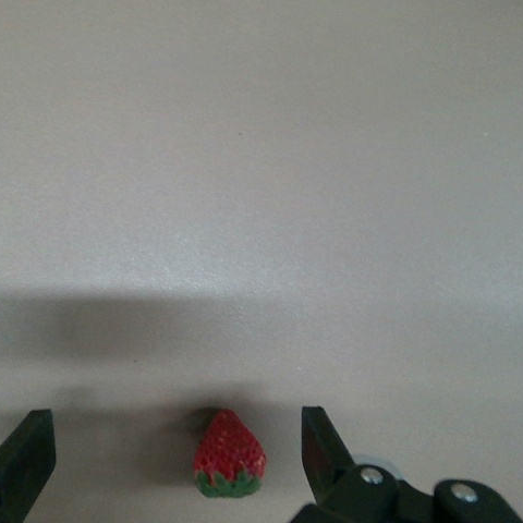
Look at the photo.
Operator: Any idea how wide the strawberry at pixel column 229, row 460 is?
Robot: 2.9 cm
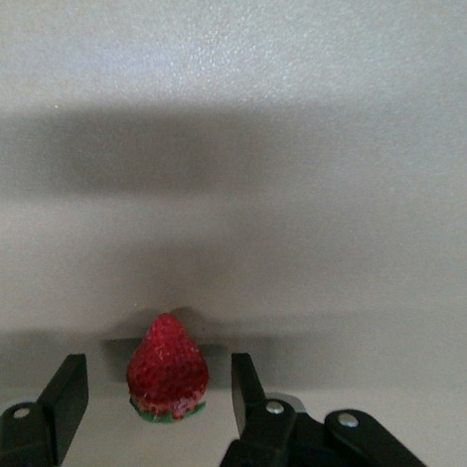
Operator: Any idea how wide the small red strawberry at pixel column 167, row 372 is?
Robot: 3.0 cm
